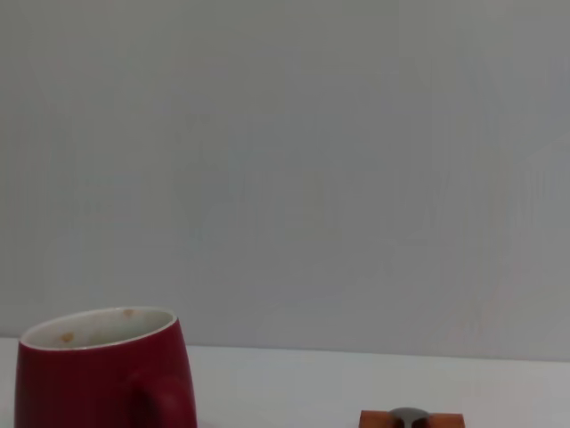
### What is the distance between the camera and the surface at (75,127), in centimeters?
52 cm

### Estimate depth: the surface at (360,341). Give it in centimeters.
49 cm

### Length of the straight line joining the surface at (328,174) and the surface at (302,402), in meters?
0.19 m

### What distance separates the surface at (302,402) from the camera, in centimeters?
39 cm

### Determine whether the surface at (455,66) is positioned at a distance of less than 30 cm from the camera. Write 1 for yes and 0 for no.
0

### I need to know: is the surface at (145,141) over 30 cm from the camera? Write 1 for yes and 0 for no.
1

